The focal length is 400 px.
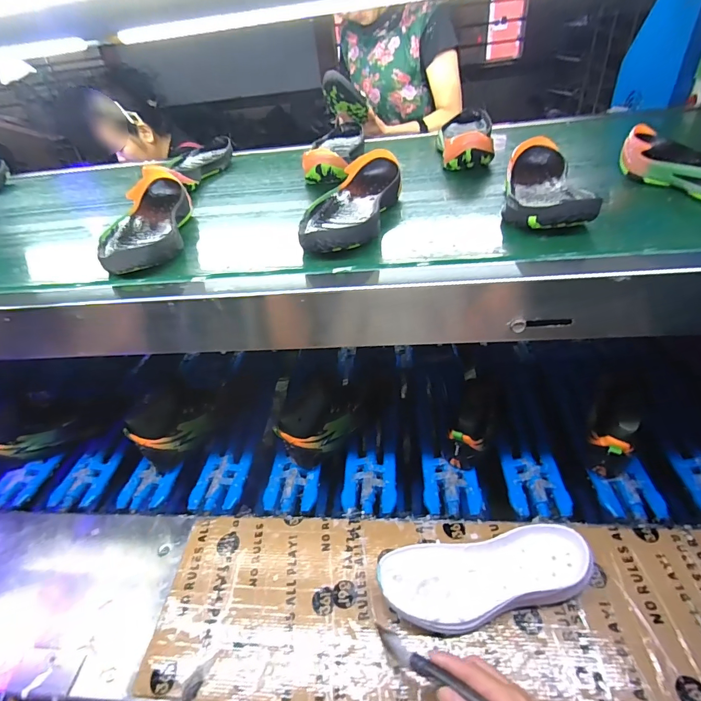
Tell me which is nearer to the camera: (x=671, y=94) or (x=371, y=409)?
(x=371, y=409)

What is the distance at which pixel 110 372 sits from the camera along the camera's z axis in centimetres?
86.1

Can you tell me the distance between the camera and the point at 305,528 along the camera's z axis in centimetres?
62.2

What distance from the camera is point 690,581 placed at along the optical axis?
0.521 metres

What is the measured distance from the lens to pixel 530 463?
2.376ft

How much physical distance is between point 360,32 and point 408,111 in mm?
282

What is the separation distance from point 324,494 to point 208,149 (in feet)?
2.852

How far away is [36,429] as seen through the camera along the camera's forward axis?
2.667 feet

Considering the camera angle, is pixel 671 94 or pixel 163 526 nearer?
pixel 163 526

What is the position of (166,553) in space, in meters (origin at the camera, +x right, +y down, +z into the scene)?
(-0.291, 0.322, 0.632)

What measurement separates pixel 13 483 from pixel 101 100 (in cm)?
125.8

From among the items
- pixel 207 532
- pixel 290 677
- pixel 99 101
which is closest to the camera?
pixel 290 677

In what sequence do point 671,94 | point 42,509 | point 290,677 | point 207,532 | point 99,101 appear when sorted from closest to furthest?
point 290,677, point 207,532, point 42,509, point 671,94, point 99,101

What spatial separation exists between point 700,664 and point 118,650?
0.715m

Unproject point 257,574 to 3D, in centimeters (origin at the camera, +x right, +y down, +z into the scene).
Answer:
(-13.5, 32.5, 57.8)

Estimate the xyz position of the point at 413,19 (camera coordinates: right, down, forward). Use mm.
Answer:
(186, -971, 1171)

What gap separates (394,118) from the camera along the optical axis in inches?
51.75

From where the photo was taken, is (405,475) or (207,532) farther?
(405,475)

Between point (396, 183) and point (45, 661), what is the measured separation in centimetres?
81.9

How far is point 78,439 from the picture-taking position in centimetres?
85.6

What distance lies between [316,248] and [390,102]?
109.0 centimetres

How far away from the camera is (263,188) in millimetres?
761

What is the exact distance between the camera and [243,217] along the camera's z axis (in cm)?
65.3
